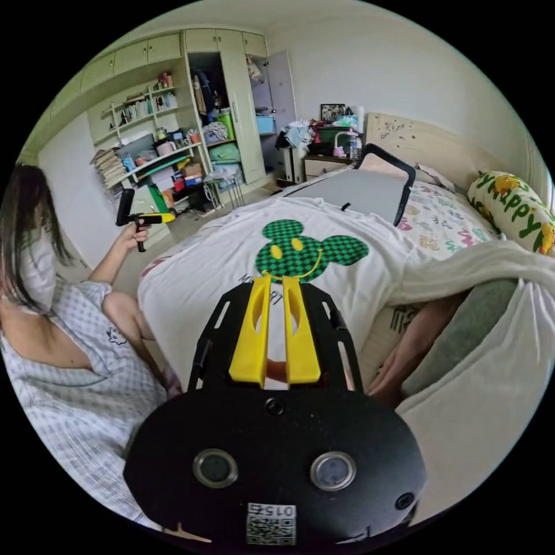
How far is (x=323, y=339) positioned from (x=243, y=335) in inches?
1.50

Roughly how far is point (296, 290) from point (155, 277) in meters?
0.50

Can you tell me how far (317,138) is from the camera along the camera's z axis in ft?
4.88

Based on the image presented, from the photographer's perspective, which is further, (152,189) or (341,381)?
(152,189)

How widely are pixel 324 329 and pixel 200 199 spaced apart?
2.37m

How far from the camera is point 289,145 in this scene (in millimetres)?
1613

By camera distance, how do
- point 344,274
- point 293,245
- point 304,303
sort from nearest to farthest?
1. point 304,303
2. point 344,274
3. point 293,245

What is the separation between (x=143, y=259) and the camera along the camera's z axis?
154.8 centimetres

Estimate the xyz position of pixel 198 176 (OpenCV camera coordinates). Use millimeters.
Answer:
(-1052, -1351, 1735)

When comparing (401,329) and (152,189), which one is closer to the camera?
(401,329)

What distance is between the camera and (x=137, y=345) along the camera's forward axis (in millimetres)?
439

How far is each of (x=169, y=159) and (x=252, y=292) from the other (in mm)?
2386

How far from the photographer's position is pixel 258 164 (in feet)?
7.18

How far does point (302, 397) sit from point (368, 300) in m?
0.29

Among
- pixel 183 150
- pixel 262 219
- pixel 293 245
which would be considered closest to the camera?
pixel 293 245

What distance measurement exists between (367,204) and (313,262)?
468 mm

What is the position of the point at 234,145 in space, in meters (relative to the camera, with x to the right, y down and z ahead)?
(-0.621, -1.900, 1.796)

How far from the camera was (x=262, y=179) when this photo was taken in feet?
7.92

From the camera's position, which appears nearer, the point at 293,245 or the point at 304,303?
the point at 304,303

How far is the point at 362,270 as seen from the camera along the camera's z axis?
33.3 centimetres

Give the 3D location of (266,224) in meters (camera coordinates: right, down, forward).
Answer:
(-0.039, -0.188, 0.536)

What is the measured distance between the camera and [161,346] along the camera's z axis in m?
0.29

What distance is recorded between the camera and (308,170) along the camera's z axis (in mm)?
1695
